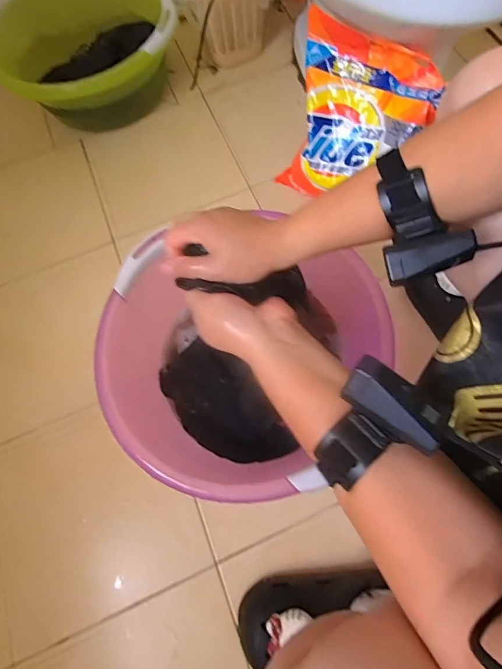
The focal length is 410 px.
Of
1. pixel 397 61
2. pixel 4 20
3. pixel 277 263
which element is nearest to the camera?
pixel 277 263

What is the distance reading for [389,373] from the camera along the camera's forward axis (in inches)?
10.69

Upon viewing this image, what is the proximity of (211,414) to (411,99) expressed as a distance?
572 millimetres

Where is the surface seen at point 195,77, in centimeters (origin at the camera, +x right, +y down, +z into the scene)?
(-13.6, -63.7, 94.9)

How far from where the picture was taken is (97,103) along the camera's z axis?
805 millimetres

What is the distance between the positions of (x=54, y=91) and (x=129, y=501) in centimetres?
76.2

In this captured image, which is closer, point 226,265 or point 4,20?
point 226,265

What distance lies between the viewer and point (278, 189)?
81.9 centimetres

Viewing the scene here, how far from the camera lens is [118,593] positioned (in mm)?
639

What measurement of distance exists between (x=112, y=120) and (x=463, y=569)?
41.38 inches

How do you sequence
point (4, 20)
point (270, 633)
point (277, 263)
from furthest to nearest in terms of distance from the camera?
point (4, 20), point (270, 633), point (277, 263)

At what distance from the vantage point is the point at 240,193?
84.8 centimetres

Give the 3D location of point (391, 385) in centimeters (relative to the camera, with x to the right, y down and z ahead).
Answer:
(9.3, 3.2, 26.9)

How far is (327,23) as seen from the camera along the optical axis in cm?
60.3

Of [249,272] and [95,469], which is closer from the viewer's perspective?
[249,272]

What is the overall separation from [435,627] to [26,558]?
62.2cm

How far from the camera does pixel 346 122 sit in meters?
0.677

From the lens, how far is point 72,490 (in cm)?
68.6

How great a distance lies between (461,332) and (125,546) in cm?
58.8

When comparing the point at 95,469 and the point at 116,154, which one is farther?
the point at 116,154

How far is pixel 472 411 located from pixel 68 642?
638 millimetres

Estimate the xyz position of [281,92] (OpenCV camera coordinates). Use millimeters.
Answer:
(76, -598, 938)

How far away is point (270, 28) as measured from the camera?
96.9cm
